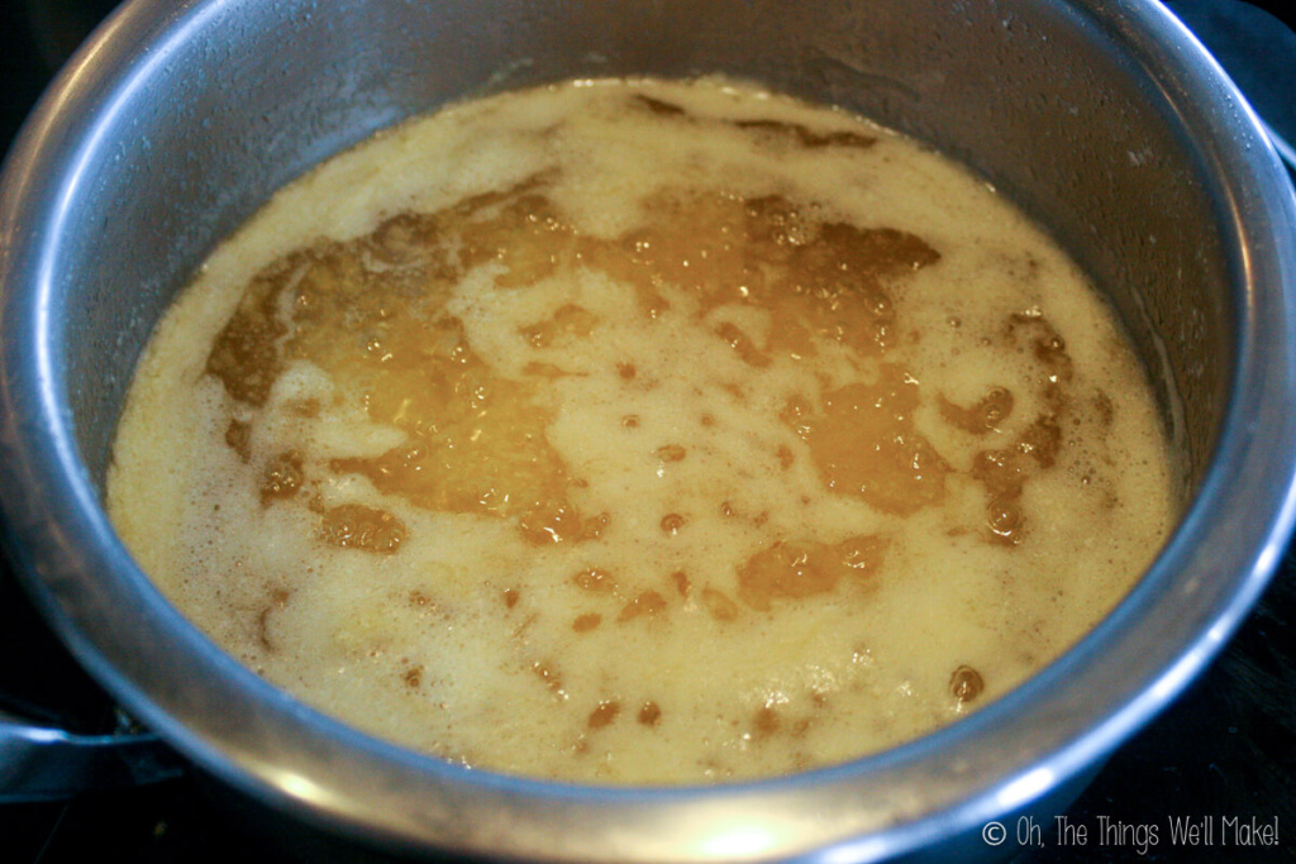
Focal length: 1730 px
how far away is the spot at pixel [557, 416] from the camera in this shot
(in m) About 0.283 m from the camera.
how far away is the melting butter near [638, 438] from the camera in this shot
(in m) About 0.282 m from the camera.
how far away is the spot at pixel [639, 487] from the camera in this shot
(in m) About 0.275 m from the camera.
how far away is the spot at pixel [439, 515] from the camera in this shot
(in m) About 0.272 m from the camera.
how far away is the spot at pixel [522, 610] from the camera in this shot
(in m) About 0.260 m from the camera.
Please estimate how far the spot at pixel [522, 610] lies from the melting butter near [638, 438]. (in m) My estimate is 0.038 m.
